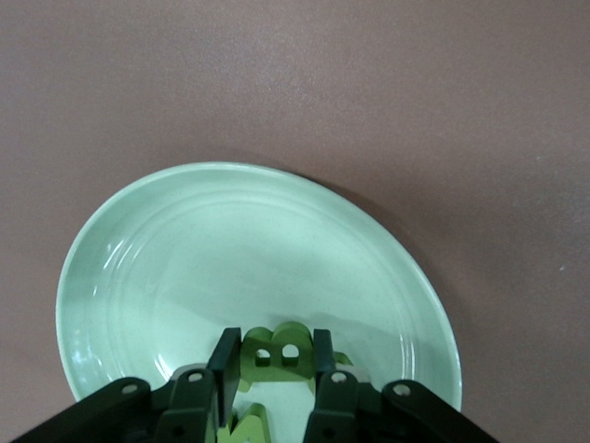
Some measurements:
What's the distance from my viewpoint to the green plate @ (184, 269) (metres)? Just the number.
0.189

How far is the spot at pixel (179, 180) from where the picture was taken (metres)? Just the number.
0.158

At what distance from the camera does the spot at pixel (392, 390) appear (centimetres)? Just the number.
10.8

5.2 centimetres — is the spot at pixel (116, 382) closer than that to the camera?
nope

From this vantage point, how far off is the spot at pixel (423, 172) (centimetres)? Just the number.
15.4

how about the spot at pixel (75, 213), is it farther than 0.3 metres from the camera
nope

